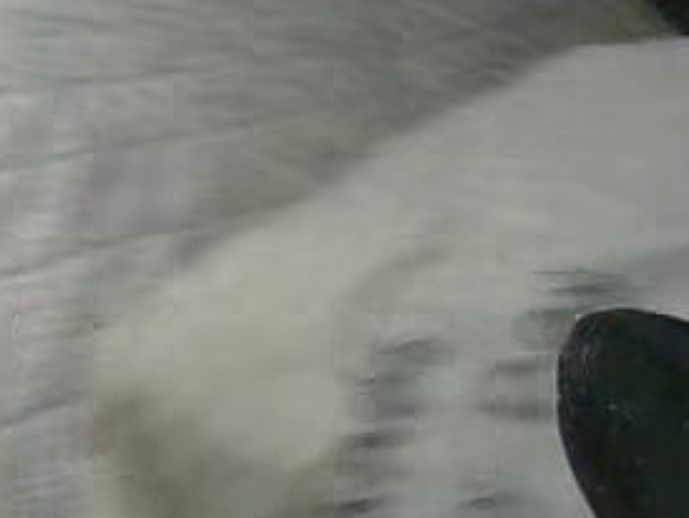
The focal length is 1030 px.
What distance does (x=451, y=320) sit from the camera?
0.33 metres

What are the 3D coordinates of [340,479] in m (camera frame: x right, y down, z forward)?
(-0.002, 0.067, 0.312)

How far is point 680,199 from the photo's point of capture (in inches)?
15.09

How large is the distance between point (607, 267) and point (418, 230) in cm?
6.4

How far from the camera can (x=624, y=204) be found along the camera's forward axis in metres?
0.38

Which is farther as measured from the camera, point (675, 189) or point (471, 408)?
point (675, 189)

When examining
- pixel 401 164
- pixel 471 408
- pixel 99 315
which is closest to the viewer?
pixel 471 408

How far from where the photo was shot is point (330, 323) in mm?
339

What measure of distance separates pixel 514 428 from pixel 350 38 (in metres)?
0.70

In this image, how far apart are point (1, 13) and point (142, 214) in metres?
0.33

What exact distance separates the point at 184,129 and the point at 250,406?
1.333 feet

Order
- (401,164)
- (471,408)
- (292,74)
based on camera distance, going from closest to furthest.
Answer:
1. (471,408)
2. (401,164)
3. (292,74)

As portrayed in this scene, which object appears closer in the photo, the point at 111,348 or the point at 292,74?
the point at 111,348

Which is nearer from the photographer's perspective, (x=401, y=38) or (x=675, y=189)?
(x=675, y=189)

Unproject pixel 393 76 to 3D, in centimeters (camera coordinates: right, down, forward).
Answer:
(4.0, -15.6, 89.6)

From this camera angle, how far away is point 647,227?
36.2cm

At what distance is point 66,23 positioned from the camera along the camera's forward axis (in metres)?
0.83

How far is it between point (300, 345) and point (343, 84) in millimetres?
549

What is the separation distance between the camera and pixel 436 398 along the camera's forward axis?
1.030 ft

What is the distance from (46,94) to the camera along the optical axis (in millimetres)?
699

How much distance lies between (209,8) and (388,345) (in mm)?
678

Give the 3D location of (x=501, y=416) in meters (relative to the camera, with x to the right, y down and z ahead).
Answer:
(0.045, 0.046, 0.307)

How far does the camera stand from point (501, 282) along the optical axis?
0.34 metres
